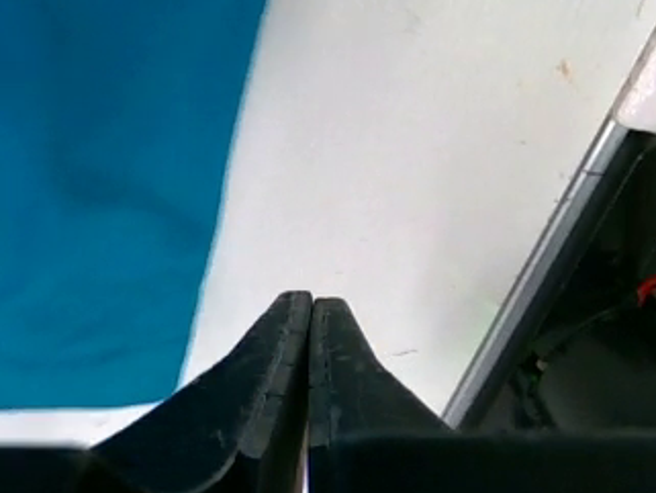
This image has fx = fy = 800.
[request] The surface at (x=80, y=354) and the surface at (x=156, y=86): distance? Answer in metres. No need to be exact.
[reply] roughly 0.09 m
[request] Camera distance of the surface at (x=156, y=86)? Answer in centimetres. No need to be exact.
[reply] It's roughly 19 cm from the lens.
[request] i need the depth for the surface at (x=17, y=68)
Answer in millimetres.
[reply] Its depth is about 173 mm.
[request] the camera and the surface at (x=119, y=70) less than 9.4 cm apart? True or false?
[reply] false
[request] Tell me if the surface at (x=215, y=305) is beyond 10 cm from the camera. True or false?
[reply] true
